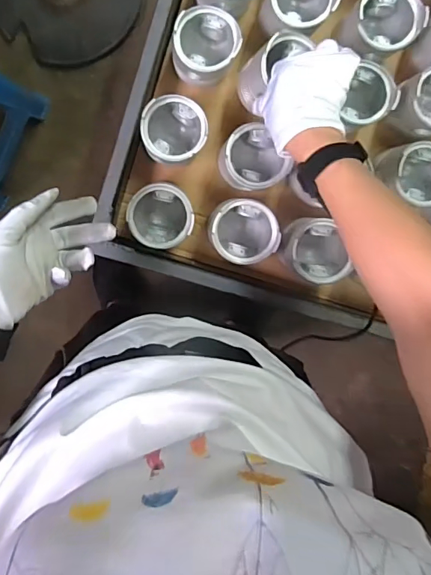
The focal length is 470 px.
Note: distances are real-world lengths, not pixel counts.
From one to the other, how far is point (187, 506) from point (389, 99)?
54.0 cm

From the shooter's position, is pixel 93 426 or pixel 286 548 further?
pixel 93 426

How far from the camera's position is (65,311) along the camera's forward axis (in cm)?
131.9

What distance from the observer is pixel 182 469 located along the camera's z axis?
275 mm

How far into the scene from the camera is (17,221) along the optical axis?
430 mm

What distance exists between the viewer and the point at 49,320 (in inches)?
50.93

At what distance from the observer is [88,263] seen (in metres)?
0.461

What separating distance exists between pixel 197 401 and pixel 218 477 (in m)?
0.093

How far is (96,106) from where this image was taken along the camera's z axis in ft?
4.057

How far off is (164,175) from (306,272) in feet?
0.782

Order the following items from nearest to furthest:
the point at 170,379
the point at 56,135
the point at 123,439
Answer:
the point at 123,439 → the point at 170,379 → the point at 56,135

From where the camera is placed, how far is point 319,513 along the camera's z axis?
0.809 ft

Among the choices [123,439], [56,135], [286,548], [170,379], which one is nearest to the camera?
[286,548]

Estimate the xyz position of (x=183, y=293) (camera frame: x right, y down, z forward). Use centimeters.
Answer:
(-9.0, 0.6, 122.8)

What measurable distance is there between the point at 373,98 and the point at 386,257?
0.306 metres

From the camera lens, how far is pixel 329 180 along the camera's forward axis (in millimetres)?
454

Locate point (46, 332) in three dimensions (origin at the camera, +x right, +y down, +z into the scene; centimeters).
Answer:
(-47.8, 11.7, 129.0)

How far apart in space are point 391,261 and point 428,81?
351 millimetres

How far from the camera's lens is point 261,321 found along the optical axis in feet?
4.047

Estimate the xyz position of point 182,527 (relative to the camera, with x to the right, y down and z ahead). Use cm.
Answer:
(-1.8, 11.1, 24.1)

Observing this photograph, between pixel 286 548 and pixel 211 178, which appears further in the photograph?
pixel 211 178

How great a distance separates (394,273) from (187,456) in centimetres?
23.2
